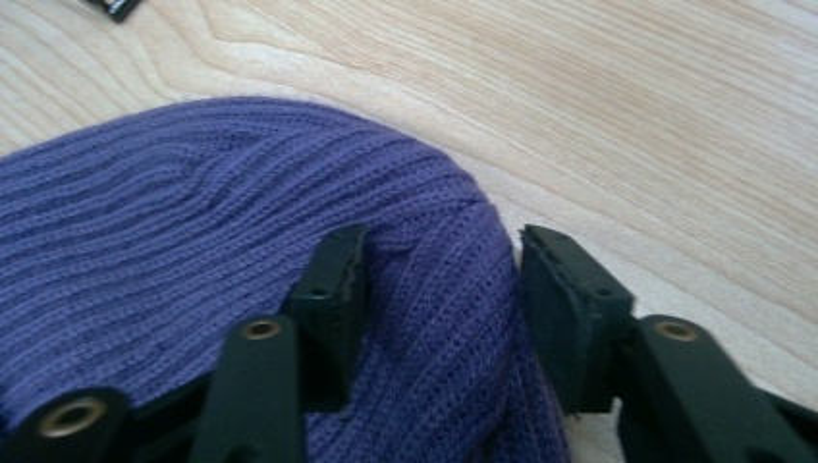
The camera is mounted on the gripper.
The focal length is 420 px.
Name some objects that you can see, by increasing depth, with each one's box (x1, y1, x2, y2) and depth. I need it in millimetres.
1. black plastic part: [187, 314, 307, 463]; 60 mm
2. black plastic part: [615, 316, 814, 463]; 61 mm
3. black plastic part: [0, 388, 131, 463]; 61 mm
4. black plastic part: [282, 226, 368, 411]; 82 mm
5. black plastic part: [521, 226, 635, 413]; 83 mm

